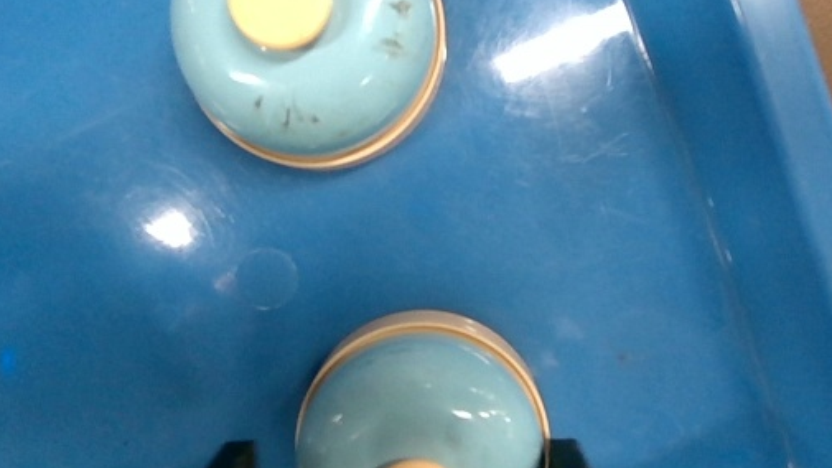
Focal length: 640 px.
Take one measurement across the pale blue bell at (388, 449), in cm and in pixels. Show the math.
Real size ≈ 5.7 cm
Edge pixels: (295, 449), (547, 449)
Size in the image = 547 - 295 = 252 px
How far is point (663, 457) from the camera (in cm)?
17.3
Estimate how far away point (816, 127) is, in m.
0.137
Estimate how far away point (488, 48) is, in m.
0.166
